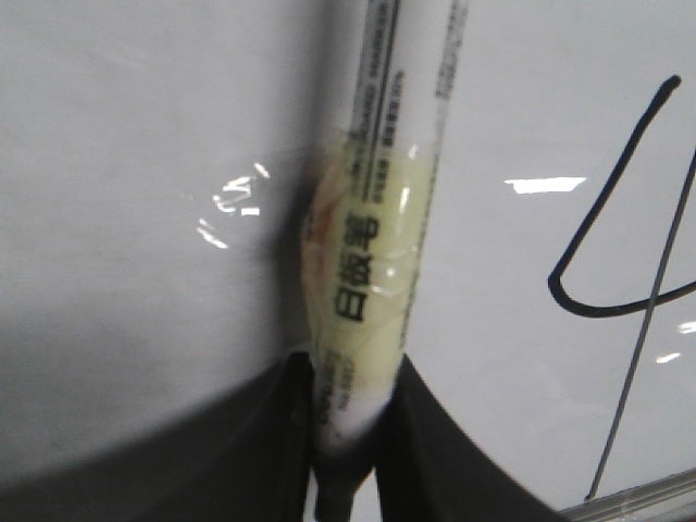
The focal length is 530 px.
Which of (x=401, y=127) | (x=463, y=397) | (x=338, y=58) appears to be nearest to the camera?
(x=401, y=127)

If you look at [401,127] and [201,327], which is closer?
[401,127]

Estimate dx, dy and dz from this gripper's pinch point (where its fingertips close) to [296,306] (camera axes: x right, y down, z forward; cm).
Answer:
(-1.2, -1.7, 0.8)

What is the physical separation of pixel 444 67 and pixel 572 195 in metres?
0.076

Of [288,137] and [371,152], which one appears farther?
[288,137]

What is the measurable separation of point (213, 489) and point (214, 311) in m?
0.056

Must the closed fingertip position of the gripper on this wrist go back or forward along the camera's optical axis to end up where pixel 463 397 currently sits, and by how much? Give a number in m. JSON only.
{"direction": "forward", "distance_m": 0.036}

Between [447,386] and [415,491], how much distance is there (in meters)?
0.081

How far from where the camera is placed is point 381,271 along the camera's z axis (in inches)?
3.77

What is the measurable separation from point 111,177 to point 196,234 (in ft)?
0.064

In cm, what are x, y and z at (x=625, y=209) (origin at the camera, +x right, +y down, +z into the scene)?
(8.1, -0.9, 15.8)

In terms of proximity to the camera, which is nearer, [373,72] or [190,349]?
[373,72]

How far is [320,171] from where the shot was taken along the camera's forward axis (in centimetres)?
11.8

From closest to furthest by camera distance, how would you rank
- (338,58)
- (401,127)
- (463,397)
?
(401,127), (338,58), (463,397)

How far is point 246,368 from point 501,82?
91mm

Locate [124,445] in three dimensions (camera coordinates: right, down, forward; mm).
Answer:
(-49, 45, 118)

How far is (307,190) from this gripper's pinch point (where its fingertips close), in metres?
0.045

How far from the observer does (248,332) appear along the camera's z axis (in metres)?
0.122

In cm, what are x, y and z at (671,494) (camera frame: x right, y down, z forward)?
(11.8, 9.3, 19.7)

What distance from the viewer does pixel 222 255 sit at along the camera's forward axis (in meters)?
0.115

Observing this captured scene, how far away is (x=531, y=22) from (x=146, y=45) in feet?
0.287

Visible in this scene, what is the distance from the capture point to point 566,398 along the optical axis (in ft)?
0.553

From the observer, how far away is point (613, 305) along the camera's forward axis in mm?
166

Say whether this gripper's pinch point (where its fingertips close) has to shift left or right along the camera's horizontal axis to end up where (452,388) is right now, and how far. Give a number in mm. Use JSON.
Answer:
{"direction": "right", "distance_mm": 29}

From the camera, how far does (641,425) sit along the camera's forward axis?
0.611ft

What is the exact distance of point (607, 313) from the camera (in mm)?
166

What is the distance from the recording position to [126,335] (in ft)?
0.369
